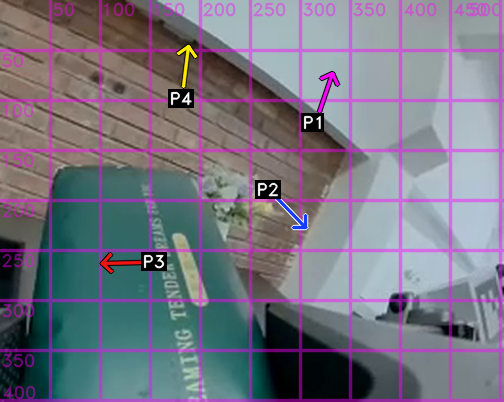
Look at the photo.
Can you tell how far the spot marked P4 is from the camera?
approximately 78.9 cm

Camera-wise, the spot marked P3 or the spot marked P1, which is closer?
the spot marked P3

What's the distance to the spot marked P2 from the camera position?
approximately 142.4 cm

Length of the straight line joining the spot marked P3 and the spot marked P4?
approximately 87.5 cm

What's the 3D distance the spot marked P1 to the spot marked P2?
approximately 69.8 cm

